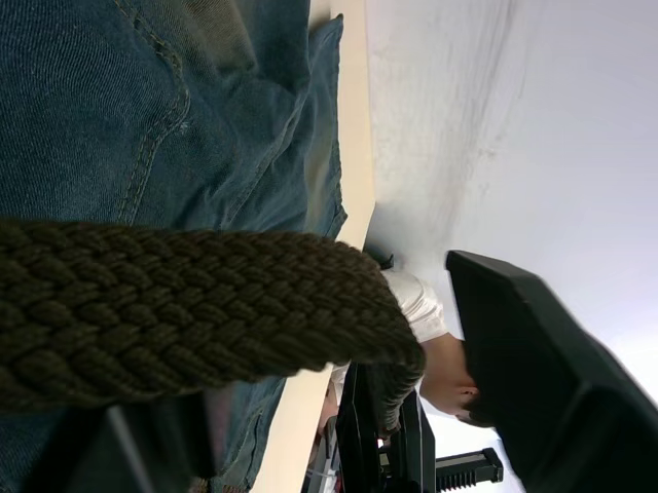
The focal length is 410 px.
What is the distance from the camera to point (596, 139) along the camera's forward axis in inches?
23.90

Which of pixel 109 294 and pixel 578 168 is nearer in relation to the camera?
pixel 109 294

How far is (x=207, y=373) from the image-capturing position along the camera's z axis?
2.38 inches

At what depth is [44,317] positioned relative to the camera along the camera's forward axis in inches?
2.36

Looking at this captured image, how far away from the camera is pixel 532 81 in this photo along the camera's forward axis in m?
0.569

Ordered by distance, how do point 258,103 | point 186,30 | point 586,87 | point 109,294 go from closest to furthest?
point 109,294 < point 186,30 < point 258,103 < point 586,87

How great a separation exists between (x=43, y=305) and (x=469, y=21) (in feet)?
1.981

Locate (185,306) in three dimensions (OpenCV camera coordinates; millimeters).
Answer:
(-22, 9, 62)

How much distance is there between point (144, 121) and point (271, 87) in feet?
0.380

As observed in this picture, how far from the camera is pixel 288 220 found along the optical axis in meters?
0.338

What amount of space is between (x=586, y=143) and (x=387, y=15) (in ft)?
1.185

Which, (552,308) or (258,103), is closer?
(552,308)

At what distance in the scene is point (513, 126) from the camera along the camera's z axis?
2.109 ft

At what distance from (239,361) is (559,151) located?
0.728 metres

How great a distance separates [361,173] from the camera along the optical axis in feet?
2.396

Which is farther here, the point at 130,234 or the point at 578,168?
the point at 578,168

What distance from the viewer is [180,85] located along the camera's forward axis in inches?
6.90

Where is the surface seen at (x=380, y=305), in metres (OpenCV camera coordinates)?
(0.009, 0.010, 0.071)

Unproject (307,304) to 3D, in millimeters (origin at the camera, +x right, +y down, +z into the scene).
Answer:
(-3, 10, 66)

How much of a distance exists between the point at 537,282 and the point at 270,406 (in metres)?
0.343

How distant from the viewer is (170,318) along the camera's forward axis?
61 millimetres

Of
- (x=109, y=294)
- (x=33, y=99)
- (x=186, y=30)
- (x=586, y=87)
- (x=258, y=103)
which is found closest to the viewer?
(x=109, y=294)

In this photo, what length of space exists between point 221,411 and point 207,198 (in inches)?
5.88
